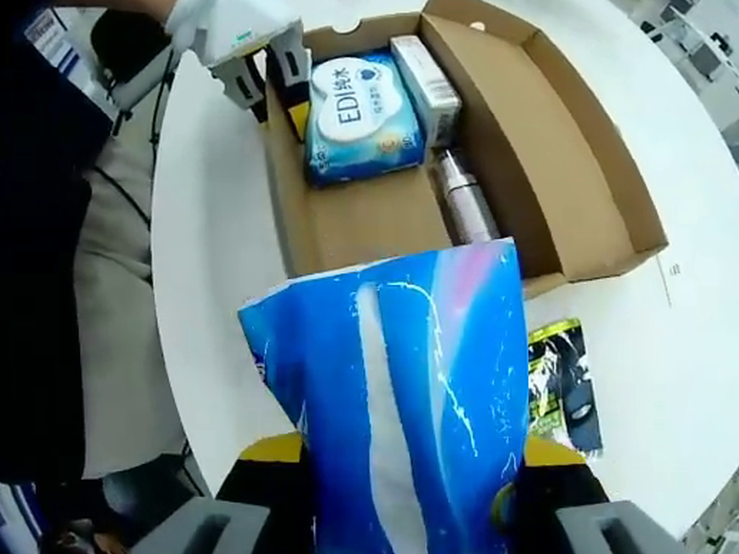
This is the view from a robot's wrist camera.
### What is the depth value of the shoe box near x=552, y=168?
About 187 mm.

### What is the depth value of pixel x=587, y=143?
About 233 mm.

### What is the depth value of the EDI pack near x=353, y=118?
About 221 mm.

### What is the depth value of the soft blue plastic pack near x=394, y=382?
About 74 mm.

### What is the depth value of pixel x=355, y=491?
About 68 mm.

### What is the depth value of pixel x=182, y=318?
About 259 mm.

